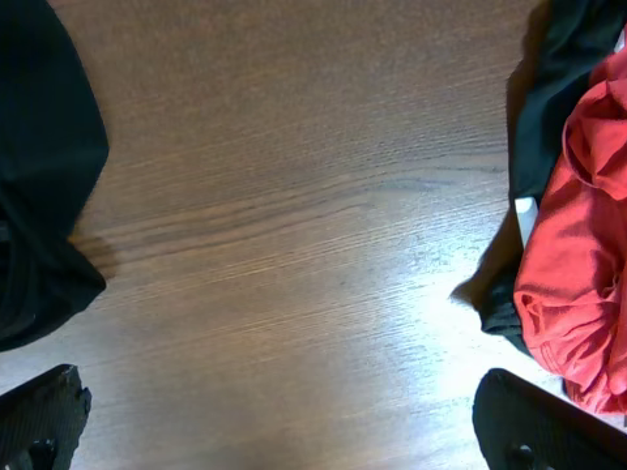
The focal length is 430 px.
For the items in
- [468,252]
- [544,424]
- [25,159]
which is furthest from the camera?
[468,252]

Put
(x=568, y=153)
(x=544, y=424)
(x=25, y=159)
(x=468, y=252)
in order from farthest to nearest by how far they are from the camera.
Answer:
(x=468, y=252)
(x=568, y=153)
(x=25, y=159)
(x=544, y=424)

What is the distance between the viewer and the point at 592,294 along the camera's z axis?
1.036ft

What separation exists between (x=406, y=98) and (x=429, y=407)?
0.849 ft

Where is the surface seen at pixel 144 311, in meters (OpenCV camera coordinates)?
(-0.128, 0.058, 0.310)

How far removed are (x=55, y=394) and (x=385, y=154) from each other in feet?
0.827

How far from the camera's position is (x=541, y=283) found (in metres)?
0.313

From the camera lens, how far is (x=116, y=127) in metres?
0.265

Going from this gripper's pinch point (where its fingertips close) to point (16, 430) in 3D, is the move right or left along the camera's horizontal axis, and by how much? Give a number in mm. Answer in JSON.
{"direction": "left", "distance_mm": 42}

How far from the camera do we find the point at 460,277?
1.095 feet

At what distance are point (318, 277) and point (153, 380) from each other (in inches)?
6.20

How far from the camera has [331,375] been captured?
350mm

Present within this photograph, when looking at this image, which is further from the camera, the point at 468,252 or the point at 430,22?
the point at 468,252

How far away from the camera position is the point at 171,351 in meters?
0.324

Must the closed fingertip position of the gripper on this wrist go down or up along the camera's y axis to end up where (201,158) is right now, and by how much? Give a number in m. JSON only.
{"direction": "up", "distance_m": 0.086}

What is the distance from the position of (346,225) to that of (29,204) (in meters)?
0.215

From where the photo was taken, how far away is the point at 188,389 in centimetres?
33.8

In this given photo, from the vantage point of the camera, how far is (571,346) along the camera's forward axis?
1.114 feet

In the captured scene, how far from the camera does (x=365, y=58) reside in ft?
0.890

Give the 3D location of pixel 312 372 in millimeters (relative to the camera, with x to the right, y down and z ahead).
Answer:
(-1, 112, 347)

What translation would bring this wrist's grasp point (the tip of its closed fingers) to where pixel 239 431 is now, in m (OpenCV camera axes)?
(-0.056, 0.134, 0.264)

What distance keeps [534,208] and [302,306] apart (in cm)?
18.2

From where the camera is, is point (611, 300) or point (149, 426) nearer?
point (611, 300)

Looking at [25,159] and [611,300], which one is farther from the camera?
[611,300]

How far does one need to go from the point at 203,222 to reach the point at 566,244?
254mm

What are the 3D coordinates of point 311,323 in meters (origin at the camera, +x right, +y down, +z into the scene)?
(-0.002, 0.068, 0.331)

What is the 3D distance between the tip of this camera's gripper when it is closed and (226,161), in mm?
211
